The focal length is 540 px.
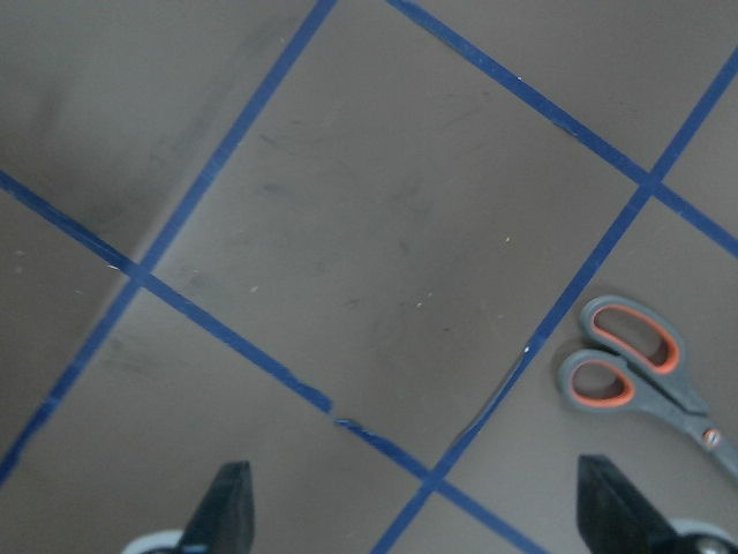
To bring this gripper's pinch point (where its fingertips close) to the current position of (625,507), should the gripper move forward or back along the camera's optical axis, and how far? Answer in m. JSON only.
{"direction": "back", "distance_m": 0.043}

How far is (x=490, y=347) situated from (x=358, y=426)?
10.3 cm

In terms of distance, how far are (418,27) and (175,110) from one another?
164 mm

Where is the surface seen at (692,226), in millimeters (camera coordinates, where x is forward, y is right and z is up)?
(351, 212, 34)

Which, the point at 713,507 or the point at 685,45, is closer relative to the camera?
the point at 685,45

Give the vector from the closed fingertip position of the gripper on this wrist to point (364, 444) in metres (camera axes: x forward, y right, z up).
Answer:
(0.200, -0.016, -0.054)

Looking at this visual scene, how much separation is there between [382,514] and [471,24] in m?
0.33

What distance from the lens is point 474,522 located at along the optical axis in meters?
0.36

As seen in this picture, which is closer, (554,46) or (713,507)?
(554,46)

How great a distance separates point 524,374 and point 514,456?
2.22 inches

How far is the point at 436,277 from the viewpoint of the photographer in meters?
0.35

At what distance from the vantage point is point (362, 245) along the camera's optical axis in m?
0.35

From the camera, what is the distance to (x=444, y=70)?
0.34m

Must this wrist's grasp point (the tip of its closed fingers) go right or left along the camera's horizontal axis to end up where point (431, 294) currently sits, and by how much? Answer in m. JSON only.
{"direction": "right", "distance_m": 0.028}

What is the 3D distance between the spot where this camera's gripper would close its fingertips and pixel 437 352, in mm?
199

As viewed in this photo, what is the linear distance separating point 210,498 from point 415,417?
0.25 metres

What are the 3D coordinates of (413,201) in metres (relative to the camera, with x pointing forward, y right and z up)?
(0.349, 0.028, 0.050)

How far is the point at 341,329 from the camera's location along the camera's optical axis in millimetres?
355

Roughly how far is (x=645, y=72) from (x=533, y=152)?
3.47 inches

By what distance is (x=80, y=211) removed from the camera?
34.8 cm

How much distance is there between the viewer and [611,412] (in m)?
0.36

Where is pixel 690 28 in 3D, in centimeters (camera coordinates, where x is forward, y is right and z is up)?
(34.2, 20.5, 16.1)

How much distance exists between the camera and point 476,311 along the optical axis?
0.35m

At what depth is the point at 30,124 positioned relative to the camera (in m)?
0.34
